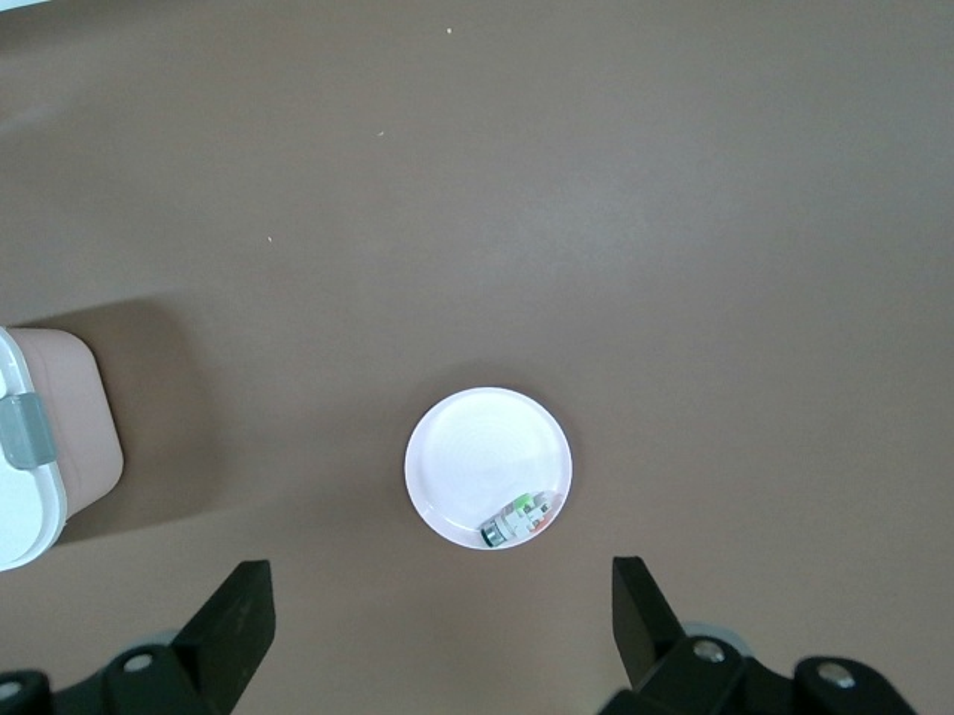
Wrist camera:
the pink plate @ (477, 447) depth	65 cm
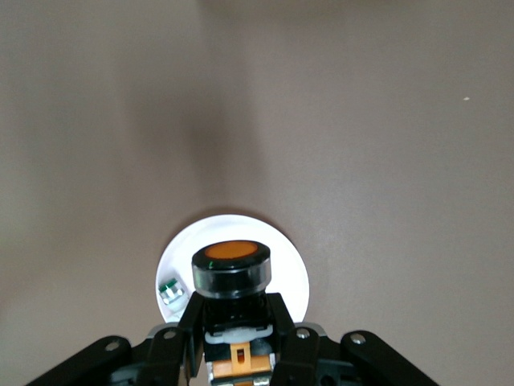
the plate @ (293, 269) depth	37 cm
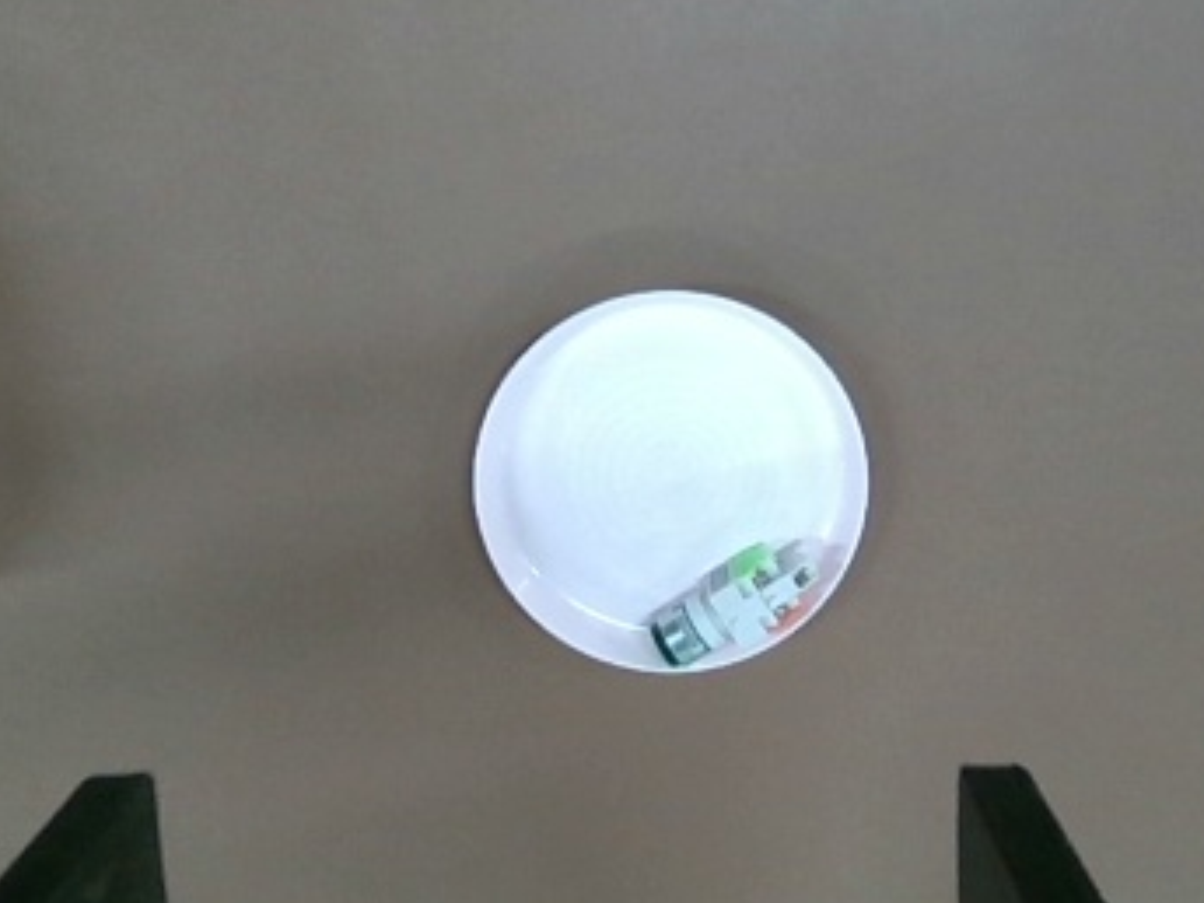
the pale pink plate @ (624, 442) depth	64 cm
